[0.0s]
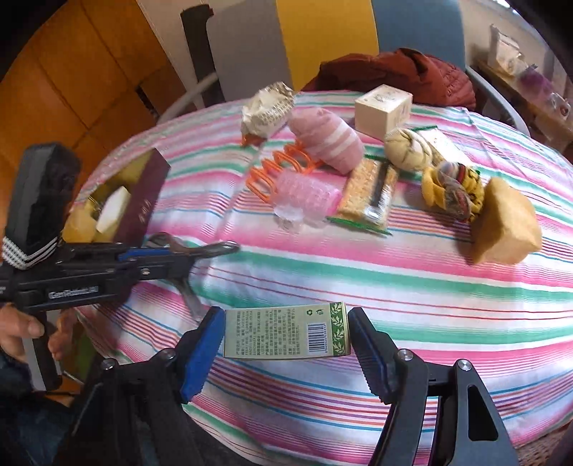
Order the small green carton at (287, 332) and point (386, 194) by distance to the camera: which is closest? The small green carton at (287, 332).
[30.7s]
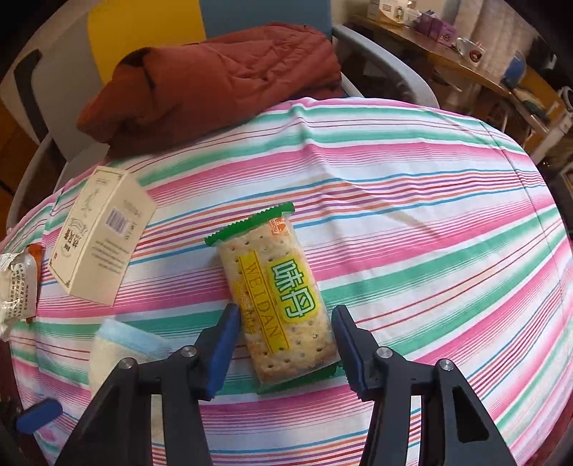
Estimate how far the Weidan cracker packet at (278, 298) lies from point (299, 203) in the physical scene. Approx. 8.6 centimeters.
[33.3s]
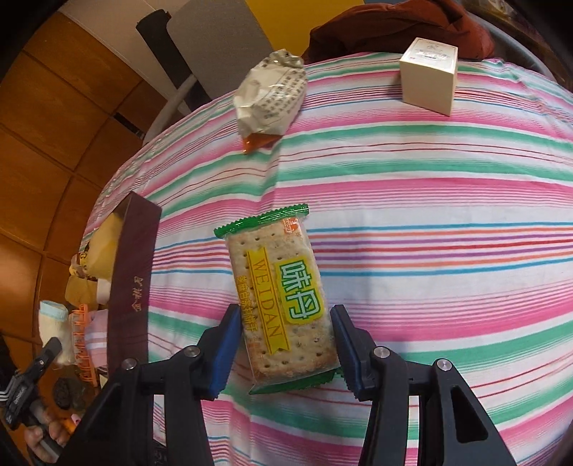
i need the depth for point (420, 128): Approx. 14.9 centimeters.
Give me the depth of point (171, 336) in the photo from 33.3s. Approx. 18.3 centimeters.
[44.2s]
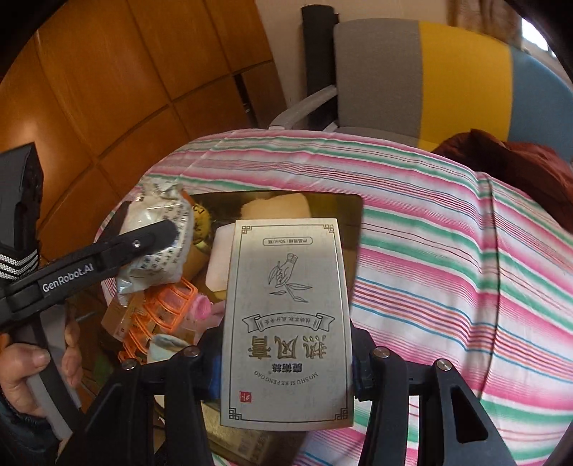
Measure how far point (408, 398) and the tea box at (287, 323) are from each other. Approx. 5.8 centimeters.
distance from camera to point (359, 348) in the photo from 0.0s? Approx. 9.2 centimeters.
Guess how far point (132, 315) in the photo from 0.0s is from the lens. Approx. 22.9 centimeters.
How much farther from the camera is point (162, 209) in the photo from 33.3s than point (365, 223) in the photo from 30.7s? 9.8 centimeters.
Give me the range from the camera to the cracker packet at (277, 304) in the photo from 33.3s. Approx. 10.9 centimeters.
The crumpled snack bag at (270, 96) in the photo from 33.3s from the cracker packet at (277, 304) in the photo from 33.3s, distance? Approx. 16.9 centimeters.
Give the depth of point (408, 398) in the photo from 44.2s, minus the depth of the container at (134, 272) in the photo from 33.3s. -15.2 centimeters.
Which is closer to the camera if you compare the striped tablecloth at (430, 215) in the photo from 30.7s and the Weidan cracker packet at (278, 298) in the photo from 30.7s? The Weidan cracker packet.
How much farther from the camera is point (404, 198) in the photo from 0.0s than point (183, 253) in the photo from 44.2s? 6.0 centimeters.
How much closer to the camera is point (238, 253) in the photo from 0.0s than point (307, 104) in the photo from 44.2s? 37.3 centimeters.
